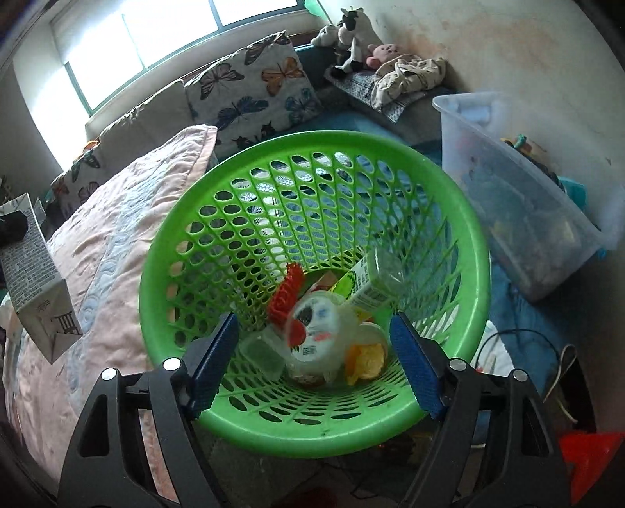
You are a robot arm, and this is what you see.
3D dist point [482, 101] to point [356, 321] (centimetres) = 58.9
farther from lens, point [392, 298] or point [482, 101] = point [482, 101]
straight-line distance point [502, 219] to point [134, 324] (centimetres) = 55.2
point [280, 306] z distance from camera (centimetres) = 32.3
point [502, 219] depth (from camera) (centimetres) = 35.0
